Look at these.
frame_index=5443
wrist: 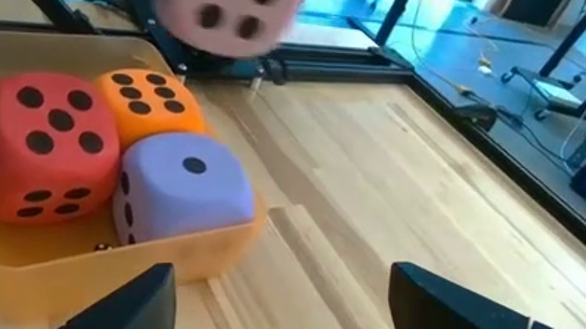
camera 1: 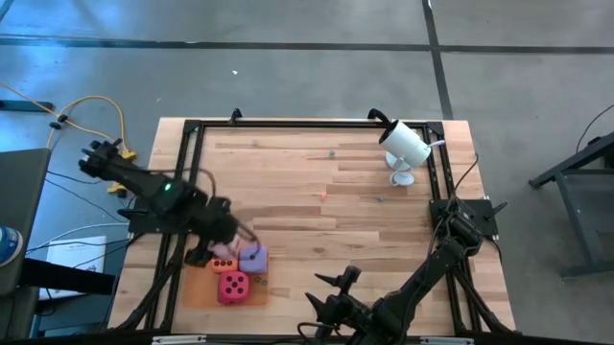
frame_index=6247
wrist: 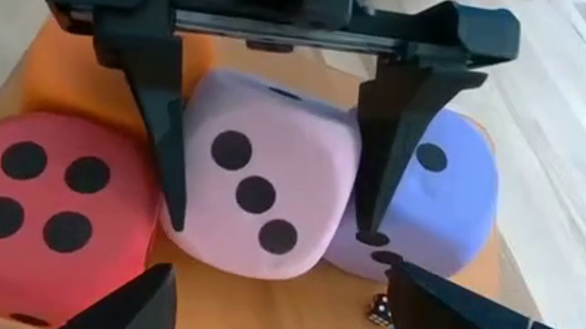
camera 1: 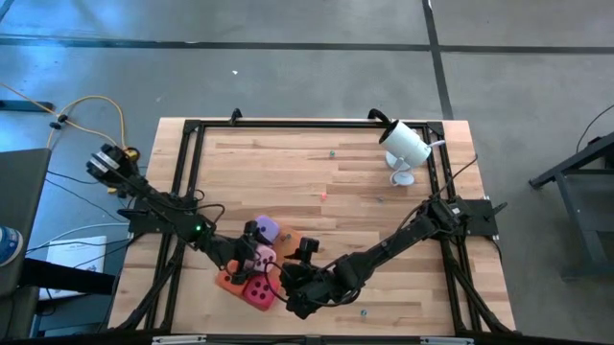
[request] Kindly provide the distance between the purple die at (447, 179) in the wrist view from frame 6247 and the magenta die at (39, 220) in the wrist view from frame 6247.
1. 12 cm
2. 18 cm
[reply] 2
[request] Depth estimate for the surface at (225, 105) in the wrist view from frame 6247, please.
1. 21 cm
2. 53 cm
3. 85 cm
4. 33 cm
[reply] 1
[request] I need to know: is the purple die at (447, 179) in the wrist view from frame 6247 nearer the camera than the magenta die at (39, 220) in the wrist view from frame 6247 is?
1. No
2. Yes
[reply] 1
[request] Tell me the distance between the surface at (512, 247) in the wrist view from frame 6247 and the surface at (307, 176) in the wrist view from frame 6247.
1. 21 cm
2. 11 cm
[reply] 1
